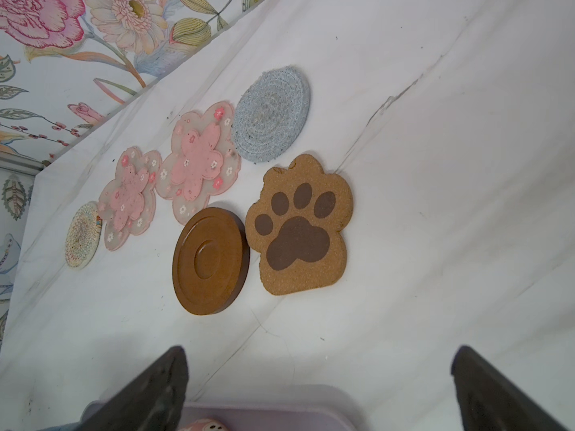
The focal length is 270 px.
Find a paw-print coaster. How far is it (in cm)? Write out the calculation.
Location: (299, 217)
Edges: (289, 166), (313, 288)
Apparent size = √((313 - 289)² + (288 - 166)²) = 124 px
Actual size ≈ 11.4 cm
Depth = focal length · actual size / apparent size = 270 · 11.4 / 124 = 24.8 cm
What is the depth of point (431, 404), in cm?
18.0
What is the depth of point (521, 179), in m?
0.182
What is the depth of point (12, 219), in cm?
63.9
